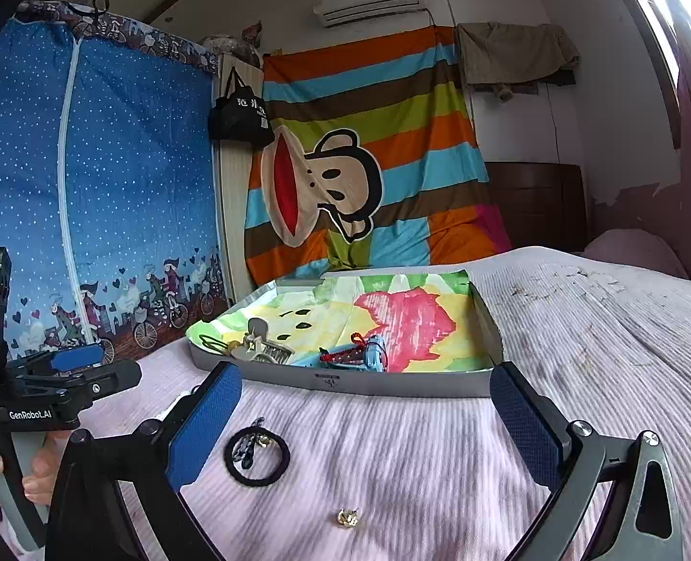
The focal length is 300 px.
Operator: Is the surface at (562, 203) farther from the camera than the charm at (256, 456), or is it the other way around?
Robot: the surface at (562, 203)
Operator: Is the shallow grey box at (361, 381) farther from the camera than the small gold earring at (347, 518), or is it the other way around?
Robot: the shallow grey box
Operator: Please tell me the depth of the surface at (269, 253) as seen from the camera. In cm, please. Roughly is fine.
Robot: 146 centimetres
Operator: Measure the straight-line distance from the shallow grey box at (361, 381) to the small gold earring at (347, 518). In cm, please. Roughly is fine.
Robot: 13 centimetres
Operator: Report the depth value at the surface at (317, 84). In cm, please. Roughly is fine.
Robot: 152 centimetres
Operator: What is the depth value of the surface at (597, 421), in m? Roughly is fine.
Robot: 0.14 metres
